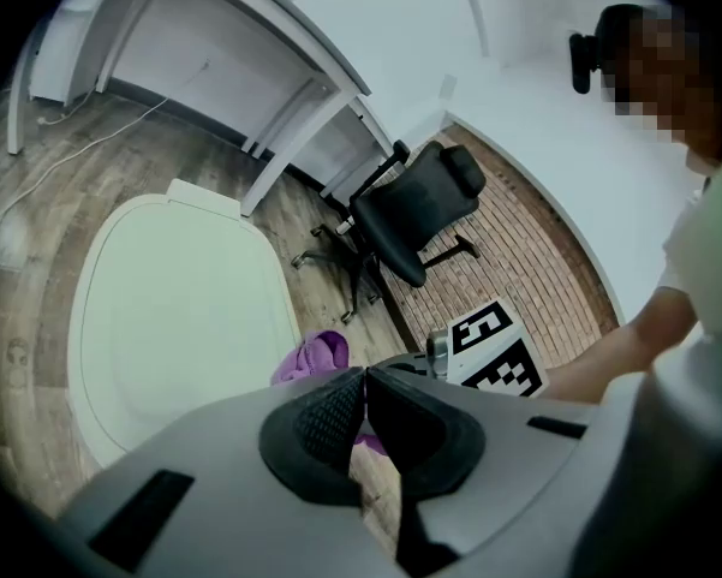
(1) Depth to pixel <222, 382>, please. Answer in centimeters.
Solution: Pixel <222, 382> sits about 10.9cm away.
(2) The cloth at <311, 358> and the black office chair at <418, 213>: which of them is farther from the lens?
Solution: The black office chair is further.
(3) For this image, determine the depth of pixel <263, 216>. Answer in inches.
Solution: Roughly 33.6in from the viewpoint.
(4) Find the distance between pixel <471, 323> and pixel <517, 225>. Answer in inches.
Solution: I get 52.6in.
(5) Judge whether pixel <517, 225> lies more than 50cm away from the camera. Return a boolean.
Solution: True
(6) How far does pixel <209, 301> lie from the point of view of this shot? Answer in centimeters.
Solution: Estimated at 13.0cm.
